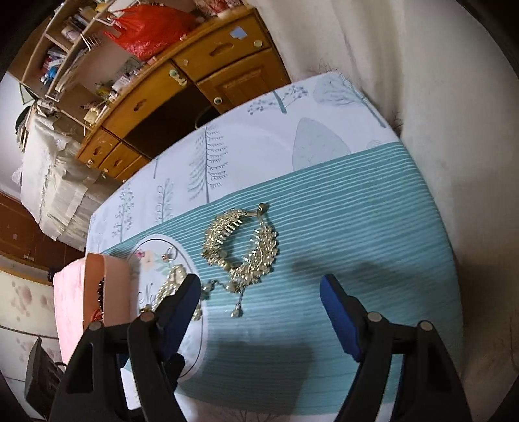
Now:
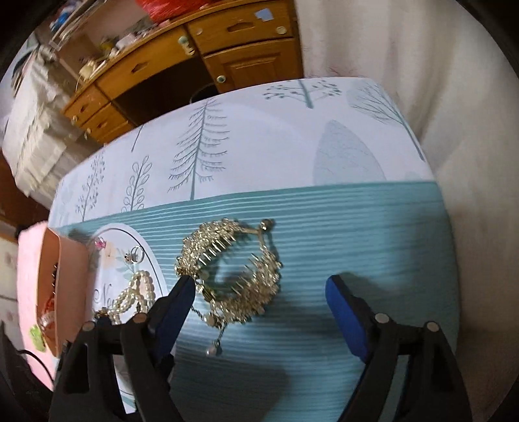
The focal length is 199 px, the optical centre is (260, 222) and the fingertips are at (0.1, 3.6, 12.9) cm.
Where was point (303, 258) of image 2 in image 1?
[293, 225]
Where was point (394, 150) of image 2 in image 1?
[357, 127]
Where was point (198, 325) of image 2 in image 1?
[223, 296]
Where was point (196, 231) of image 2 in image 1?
[213, 222]
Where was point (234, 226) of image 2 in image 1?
[239, 212]
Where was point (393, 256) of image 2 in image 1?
[368, 209]
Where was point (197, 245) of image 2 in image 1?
[215, 231]
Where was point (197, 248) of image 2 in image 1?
[214, 233]
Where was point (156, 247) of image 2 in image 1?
[186, 244]
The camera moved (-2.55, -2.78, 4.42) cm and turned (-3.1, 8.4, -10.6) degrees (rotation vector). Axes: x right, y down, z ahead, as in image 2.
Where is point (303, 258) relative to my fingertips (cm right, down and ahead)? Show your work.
Match in image 1: (293, 225)
Lens distortion: small
With the camera's turn undone = (293, 225) rotated by (3.1, -8.4, 10.6) degrees = (264, 218)
Disparity in y = 218 - 258 = -40 px
Pixels from centre = 218 - 222 = -4 px
Depth = (focal length * move down - pixels from centre * move ahead) / disparity = (199 * (-2.78) - (-4) * 4.42) / (-40) = (-553.22 - (-17.68)) / (-40) = -535.54 / (-40) = 13.4 cm
Right of the camera = (x - centre x) * depth / focal length = (303 - 260) * 13.4 / 199 = 2.9 cm
Down from the camera = (y - centre y) * depth / focal length = (258 - 222) * 13.4 / 199 = 2.4 cm
Offset = (right, down, depth) - fingertips = (2.9, 2.4, 13.4) - (0.1, 3.6, 12.9) = (2.8, -1.2, 0.5) cm
Between the fingers? maybe
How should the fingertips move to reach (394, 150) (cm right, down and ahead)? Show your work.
Match in image 1: (357, 127)
Lens distortion: too large to triangulate
Depth ≈ 13.8 cm
Right of the camera ≈ 11.9 cm
Down from the camera ≈ -6.4 cm
Offset = (right, down, depth) - fingertips = (11.9, -6.4, 13.8) - (0.1, 3.6, 12.9) = (11.8, -10.0, 0.9) cm
Between the fingers? no
